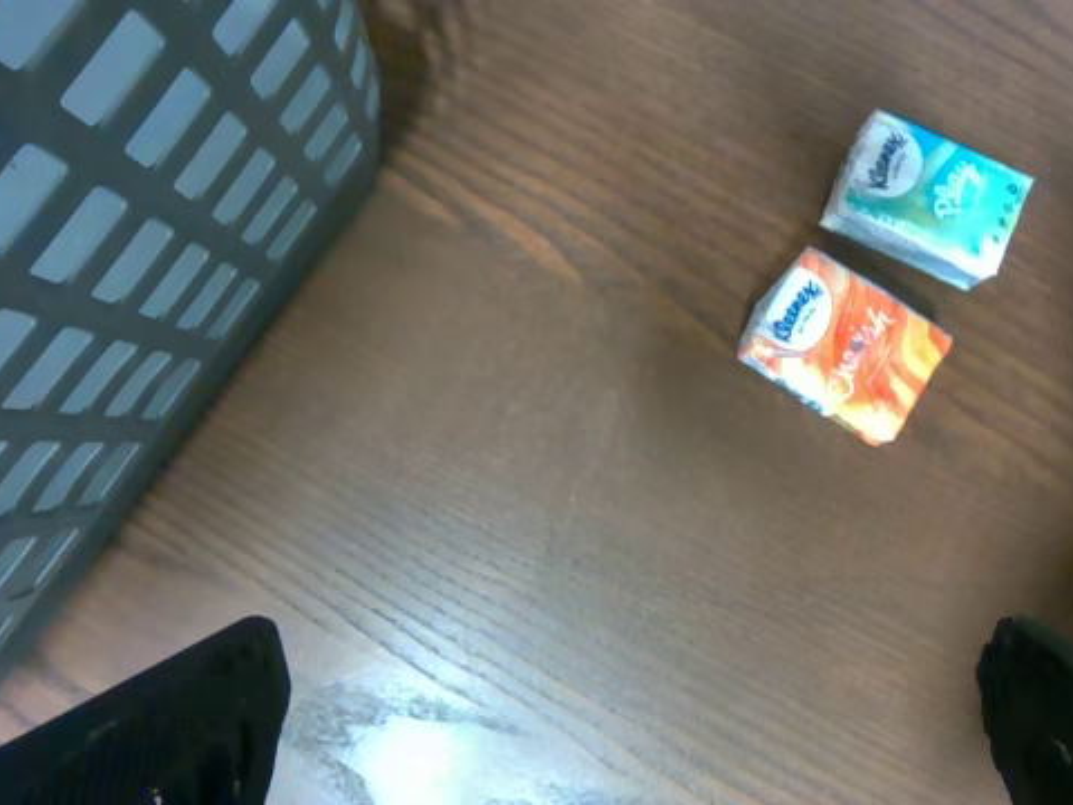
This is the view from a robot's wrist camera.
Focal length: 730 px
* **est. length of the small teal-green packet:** 7.4 cm
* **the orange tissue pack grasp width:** 7.4 cm
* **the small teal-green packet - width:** 5.2 cm
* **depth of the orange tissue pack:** 29.8 cm
